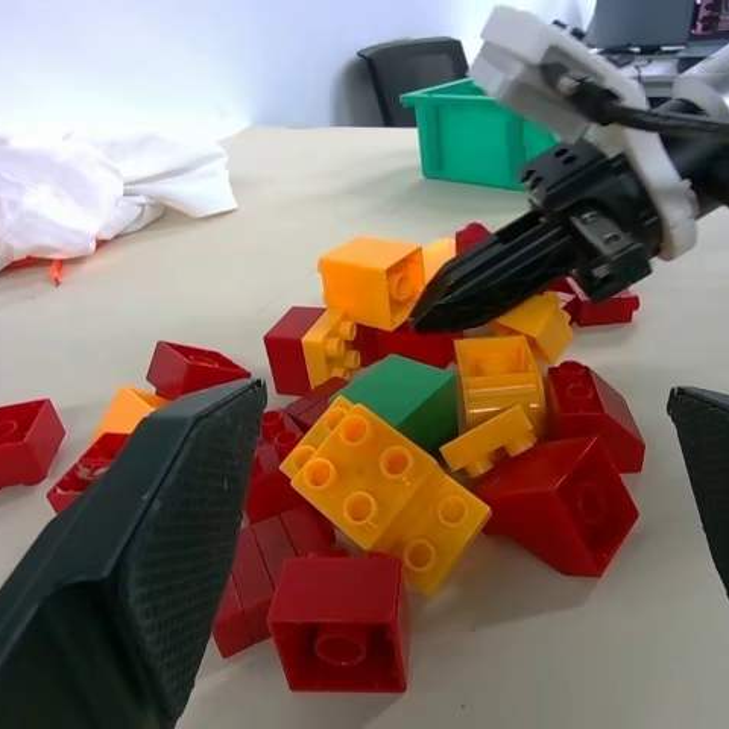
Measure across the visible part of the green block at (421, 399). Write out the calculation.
Real size ≈ 3.9 cm
Edge pixels: (371, 367), (456, 422)
Size in the image = √((456 - 371)² + (422 - 367)²) = 101 px
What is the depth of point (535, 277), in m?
0.233
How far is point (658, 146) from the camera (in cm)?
21.3
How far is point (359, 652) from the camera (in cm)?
15.0
